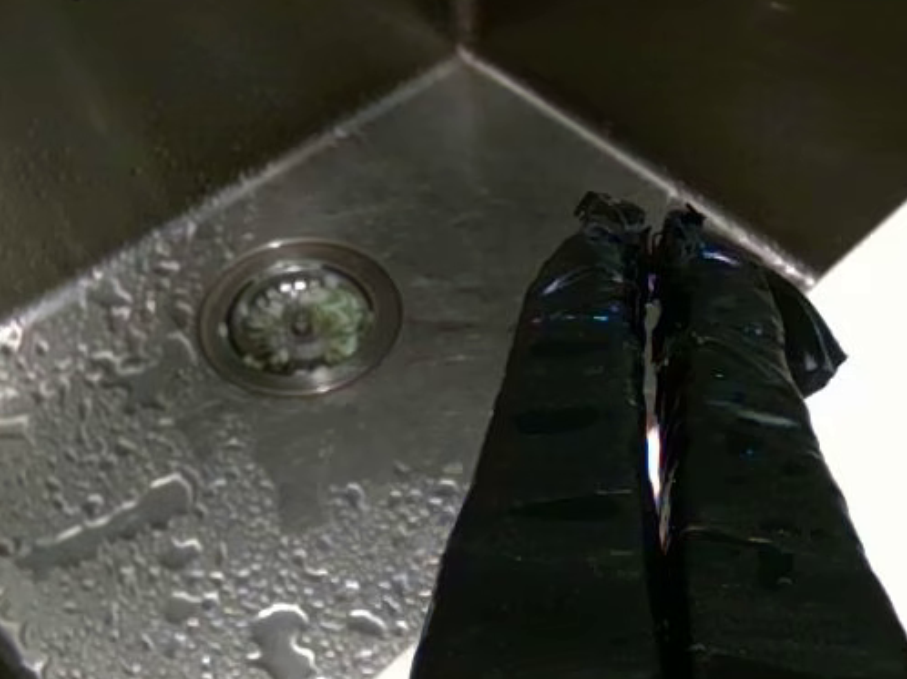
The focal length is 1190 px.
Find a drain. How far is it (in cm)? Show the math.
Position in the image: (297, 321)
Edges: (199, 317), (401, 317)
Size in pixels = 401 − 199 = 202 px
Real size ≈ 11.4 cm
Distance = focal length × real size ÷ size in pixels = 1190 × 11.4 ÷ 202 = 67.2 cm
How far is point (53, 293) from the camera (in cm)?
66.8
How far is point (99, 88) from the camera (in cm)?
62.2
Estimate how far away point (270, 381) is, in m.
0.647
